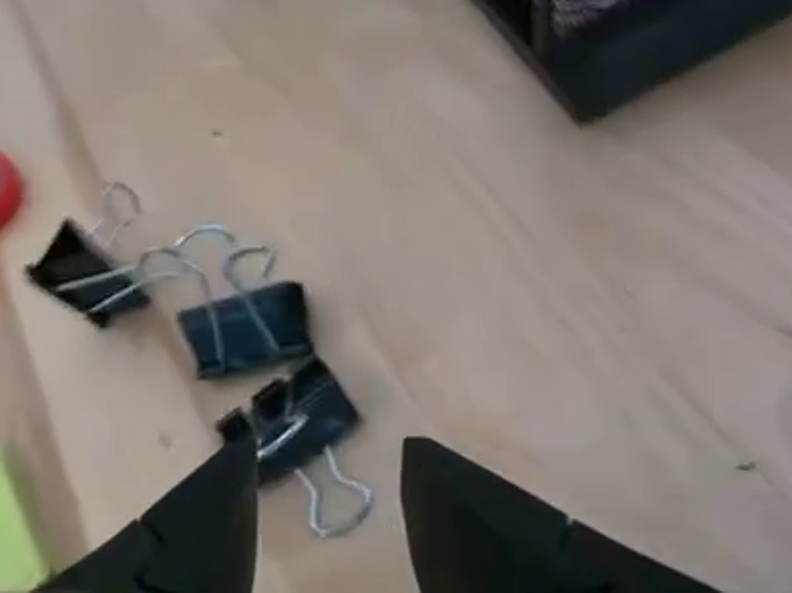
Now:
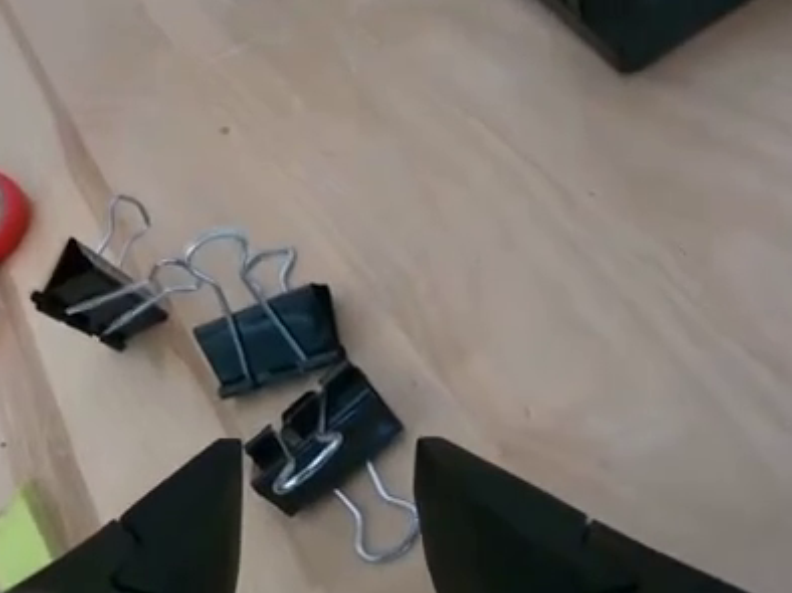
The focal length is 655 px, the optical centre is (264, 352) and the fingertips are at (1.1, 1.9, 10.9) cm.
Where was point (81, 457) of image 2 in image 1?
[58, 426]
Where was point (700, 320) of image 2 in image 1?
[623, 344]
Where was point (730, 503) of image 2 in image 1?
[634, 500]
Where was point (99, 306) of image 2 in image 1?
[88, 285]
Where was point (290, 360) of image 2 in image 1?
[263, 350]
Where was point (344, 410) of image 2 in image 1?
[307, 397]
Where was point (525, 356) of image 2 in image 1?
[473, 362]
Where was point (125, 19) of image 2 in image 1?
[127, 18]
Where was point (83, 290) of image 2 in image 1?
[75, 269]
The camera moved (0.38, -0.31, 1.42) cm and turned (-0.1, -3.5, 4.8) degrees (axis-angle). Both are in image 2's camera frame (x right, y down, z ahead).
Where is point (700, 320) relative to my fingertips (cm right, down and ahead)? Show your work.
Same point in image 1: (623, 344)
Lens distortion: small, but the shift is too small to rely on once the turn is undone
Depth by eye ≈ 12.2 cm
Right of the camera = (x − centre x) × depth ÷ focal length = (700 − 264) × 12.2 ÷ 655 = 8.1 cm
Down from the camera = (y − centre y) × depth ÷ focal length = (320 − 352) × 12.2 ÷ 655 = -0.6 cm
Offset = (right, down, depth) − fingertips = (8.1, -0.6, 12.2) − (1.1, 1.9, 10.9) = (7.0, -2.5, 1.3) cm
Would the fingertips close on that exact spot? no
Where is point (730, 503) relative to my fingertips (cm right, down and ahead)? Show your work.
Same point in image 1: (634, 500)
Lens distortion: small
Without the rotation = (634, 500) rotated by (0.1, 3.5, -4.8) degrees = (700, 470)
Disparity in y = 470 − 503 = -33 px
Pixels from centre = 470 − 352 = 118 px
Depth = (focal length × move down − pixels from centre × move ahead) ÷ disparity = (655 × (-0.31) − 118 × 1.42) ÷ (-33) = (-203.05 − 167.56) ÷ (-33) = -370.61 ÷ (-33) = 11.2 cm
Right of the camera = (x − centre x) × depth ÷ focal length = (730 − 264) × 11.2 ÷ 655 = 8.0 cm
Down from the camera = (y − centre y) × depth ÷ focal length = (503 − 352) × 11.2 ÷ 655 = 2.6 cm
Offset = (right, down, depth) − fingertips = (8.0, 2.6, 11.2) − (1.1, 1.9, 10.9) = (6.9, 0.7, 0.3) cm
Would the fingertips close on that exact spot? no
